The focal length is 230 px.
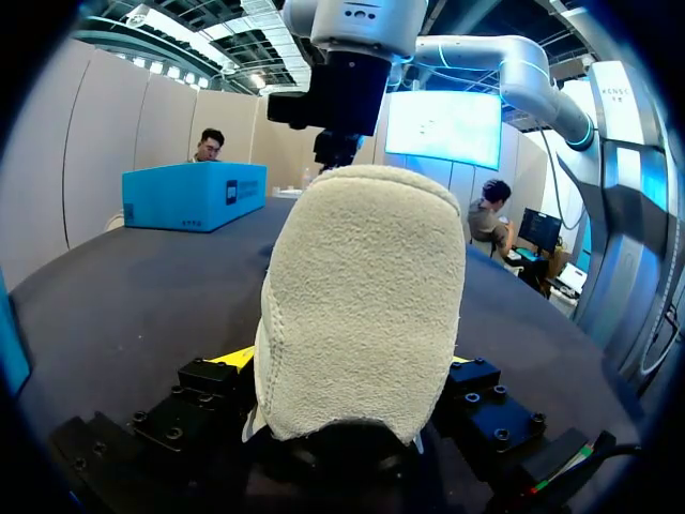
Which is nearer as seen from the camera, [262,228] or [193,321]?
[193,321]

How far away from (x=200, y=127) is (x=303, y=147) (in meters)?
1.215

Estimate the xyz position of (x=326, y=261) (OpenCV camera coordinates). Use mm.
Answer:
(-3, 0, 56)

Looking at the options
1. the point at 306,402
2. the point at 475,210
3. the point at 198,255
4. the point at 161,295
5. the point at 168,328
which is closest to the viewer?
the point at 306,402

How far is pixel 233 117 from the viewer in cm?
201.2

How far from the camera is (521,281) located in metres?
0.351

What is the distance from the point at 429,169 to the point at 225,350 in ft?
7.609

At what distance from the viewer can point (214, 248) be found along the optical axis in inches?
12.62

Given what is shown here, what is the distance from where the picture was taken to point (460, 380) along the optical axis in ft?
0.202

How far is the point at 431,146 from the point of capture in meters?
1.586

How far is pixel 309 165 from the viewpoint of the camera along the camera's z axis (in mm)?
2282

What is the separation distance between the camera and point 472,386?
0.061 meters

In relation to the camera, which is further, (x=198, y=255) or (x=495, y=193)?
(x=495, y=193)

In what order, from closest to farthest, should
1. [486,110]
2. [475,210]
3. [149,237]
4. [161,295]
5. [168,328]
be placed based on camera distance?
[168,328] → [161,295] → [149,237] → [486,110] → [475,210]

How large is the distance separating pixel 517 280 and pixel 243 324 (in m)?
0.475

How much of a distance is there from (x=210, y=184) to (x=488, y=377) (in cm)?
47.0

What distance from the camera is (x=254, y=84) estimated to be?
372.8 cm

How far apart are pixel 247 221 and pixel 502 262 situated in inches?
78.95

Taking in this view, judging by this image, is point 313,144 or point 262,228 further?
point 313,144

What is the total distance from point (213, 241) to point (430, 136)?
6.090 ft

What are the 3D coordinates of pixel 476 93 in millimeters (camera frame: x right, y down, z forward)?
(1092, -1350, 1180)

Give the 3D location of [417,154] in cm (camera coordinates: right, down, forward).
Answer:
(65.7, -91.2, 168.7)

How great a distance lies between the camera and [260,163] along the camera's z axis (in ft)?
7.784
